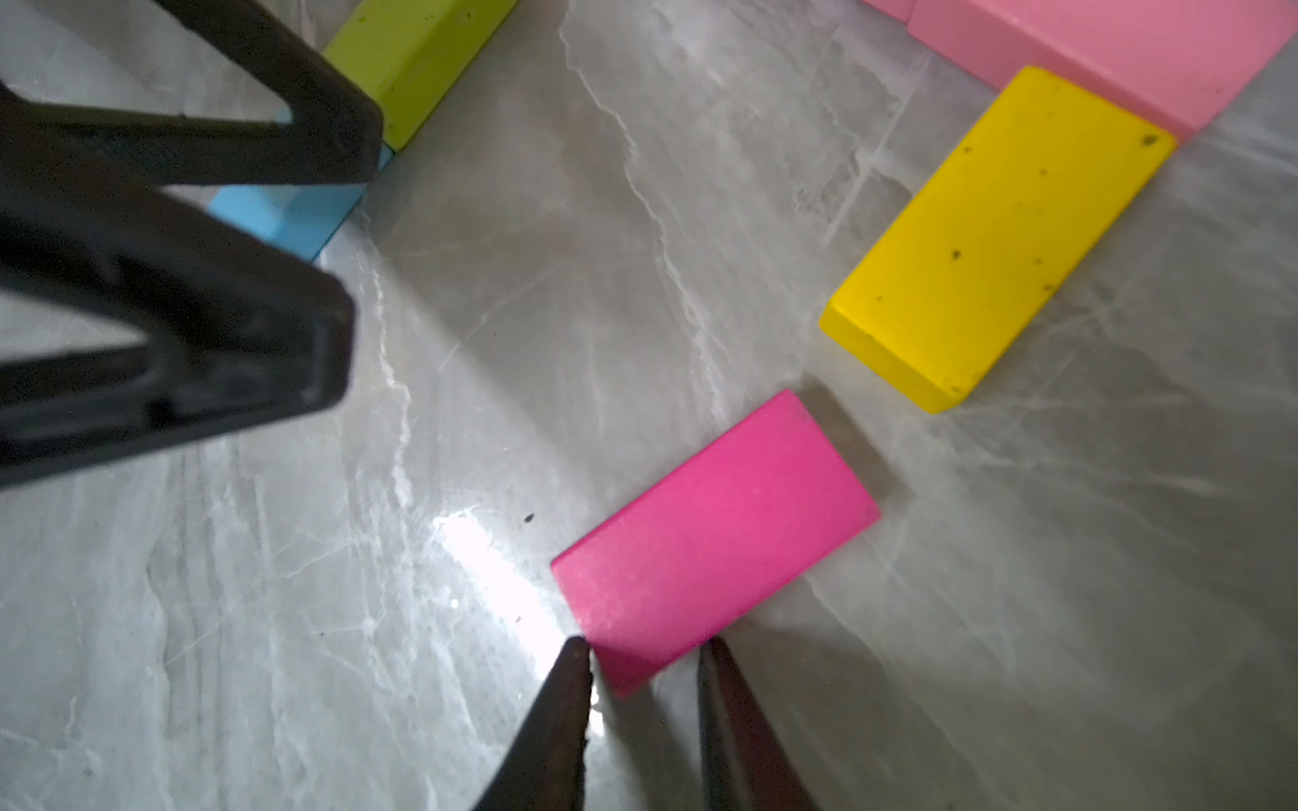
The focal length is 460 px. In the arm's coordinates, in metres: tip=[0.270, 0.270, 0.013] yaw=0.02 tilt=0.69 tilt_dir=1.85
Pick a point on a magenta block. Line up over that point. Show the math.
Magenta block: at (718, 535)
Spot straight below the gripper: (647, 665)
Offset right in the image ~ 0.015 m
Offset up in the image ~ 0.025 m
Image right, in the arm's axes = (cos(yaw), sin(yaw)) = (cos(0.02), sin(0.02)) = (1.000, 0.020)
Image up, in the arm's axes = (-sin(yaw), cos(yaw)) = (-0.020, 1.000)
Move = offset right * image right + offset up * image up = 0.015 * (1.000, 0.020) + 0.025 * (-0.020, 1.000) = (0.014, 0.025) m
New position = tip + move = (0.270, 0.270) + (0.014, 0.025) = (0.284, 0.295) m
Length of the move = sqrt(0.014**2 + 0.025**2) = 0.029 m
Lined up before the move (within 0.02 m)? 0.029 >= 0.02, so no
